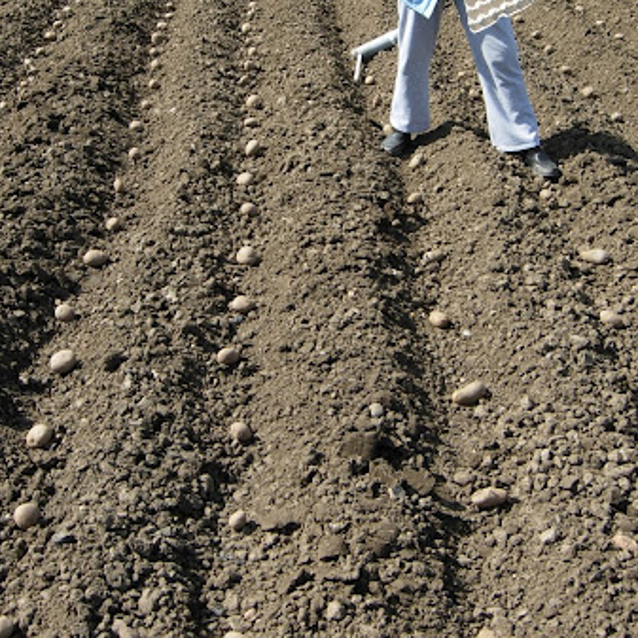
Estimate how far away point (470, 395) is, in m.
3.997
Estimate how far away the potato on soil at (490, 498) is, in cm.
349.8
